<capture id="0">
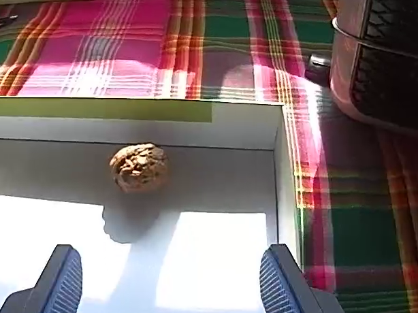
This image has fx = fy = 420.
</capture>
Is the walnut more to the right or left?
left
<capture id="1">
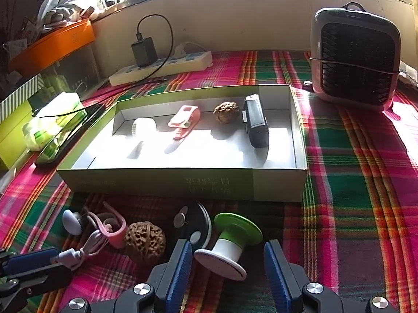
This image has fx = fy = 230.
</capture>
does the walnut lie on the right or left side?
left
